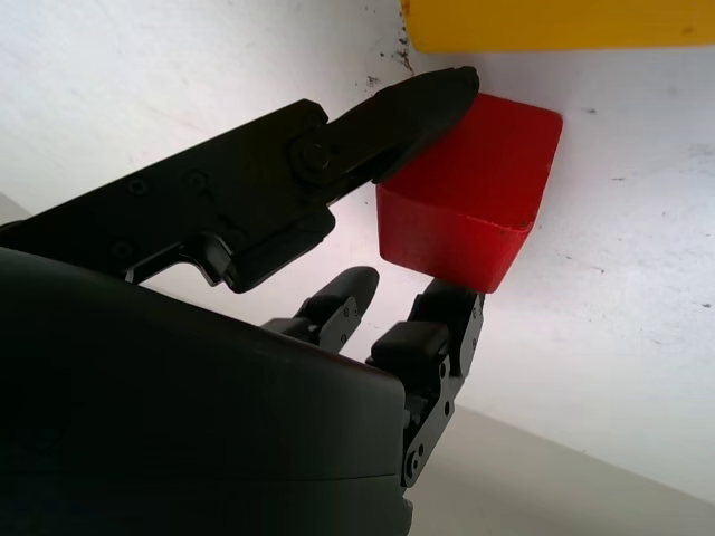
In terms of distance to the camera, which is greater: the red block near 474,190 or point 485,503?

point 485,503

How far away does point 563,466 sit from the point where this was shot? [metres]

around 0.706 m

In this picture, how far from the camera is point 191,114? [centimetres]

around 22.4 cm

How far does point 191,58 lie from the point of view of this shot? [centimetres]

around 18.5 cm

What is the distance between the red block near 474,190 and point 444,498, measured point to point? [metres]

around 0.842 m

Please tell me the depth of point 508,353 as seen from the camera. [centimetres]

around 36.7 cm

